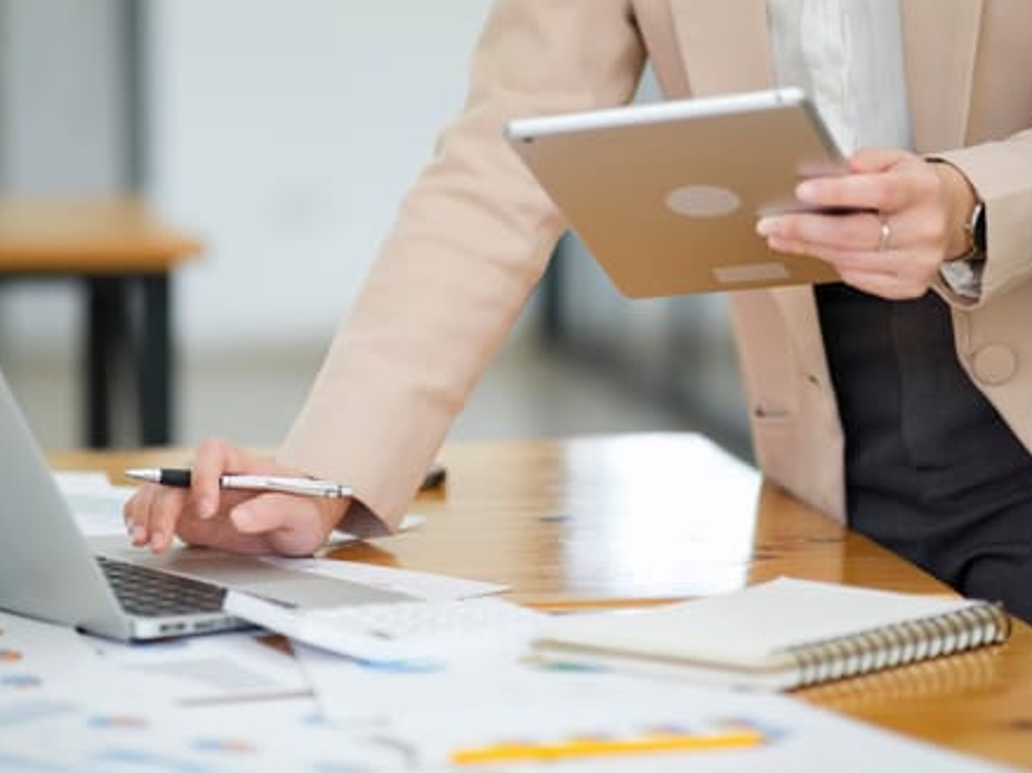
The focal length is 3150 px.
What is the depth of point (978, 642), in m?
1.60
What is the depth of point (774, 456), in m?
2.13
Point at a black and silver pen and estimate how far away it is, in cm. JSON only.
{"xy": [246, 481], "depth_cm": 183.7}
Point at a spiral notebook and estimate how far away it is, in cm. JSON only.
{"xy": [776, 635], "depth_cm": 154.8}
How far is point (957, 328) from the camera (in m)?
1.91
